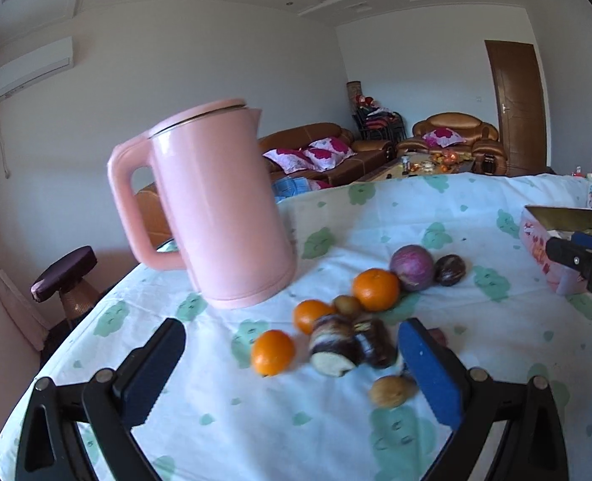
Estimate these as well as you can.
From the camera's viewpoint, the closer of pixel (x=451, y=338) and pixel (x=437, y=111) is pixel (x=451, y=338).
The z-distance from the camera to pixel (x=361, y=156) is 2.94 metres.
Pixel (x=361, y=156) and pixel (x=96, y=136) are 2.85 metres apart.
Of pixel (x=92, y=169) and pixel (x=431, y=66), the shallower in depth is pixel (x=92, y=169).
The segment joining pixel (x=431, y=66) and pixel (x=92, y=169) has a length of 4.69 metres.
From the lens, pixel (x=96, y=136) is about 1.58 metres away.
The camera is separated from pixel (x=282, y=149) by 2.55 metres.
